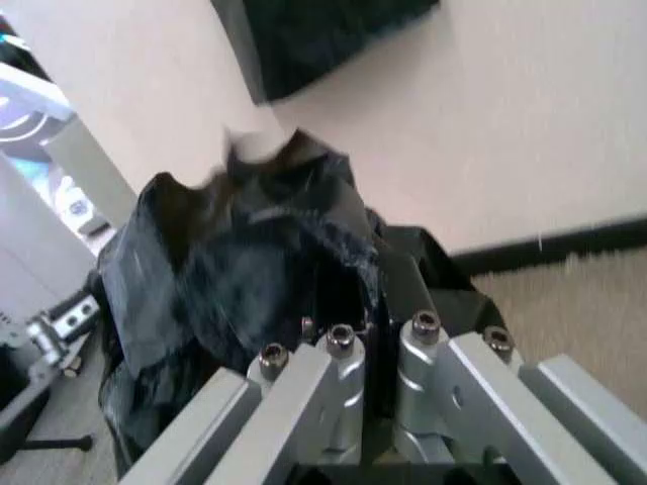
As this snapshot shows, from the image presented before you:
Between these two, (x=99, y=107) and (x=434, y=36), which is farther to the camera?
(x=99, y=107)

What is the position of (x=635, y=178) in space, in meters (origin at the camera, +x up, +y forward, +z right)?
(0.072, 0.462, 0.448)

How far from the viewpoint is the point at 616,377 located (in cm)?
42.6

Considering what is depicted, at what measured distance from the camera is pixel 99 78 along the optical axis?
0.588 m

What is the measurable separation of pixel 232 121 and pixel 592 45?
1.704 ft

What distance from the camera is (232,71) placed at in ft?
1.719

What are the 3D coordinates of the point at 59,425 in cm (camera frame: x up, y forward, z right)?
(-40.6, 97.1, -78.3)

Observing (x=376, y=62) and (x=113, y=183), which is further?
(x=113, y=183)

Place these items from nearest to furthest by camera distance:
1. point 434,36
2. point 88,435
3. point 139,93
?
point 434,36
point 139,93
point 88,435

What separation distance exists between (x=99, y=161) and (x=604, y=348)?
47.23 inches

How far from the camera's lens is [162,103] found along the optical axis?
1.923 ft

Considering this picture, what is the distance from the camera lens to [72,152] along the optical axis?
0.951m

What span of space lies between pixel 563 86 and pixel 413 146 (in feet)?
0.652

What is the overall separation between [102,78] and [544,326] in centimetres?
81.1

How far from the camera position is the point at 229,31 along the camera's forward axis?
0.455 m

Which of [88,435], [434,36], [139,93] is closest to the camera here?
[434,36]

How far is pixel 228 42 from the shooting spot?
0.500 meters

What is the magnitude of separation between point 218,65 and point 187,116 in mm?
112

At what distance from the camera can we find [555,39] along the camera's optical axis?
1.299 feet

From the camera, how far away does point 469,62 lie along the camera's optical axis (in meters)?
0.435

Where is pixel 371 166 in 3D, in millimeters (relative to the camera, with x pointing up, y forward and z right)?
(101, 561, 87)

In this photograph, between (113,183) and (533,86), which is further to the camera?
(113,183)

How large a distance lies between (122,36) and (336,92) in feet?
1.177
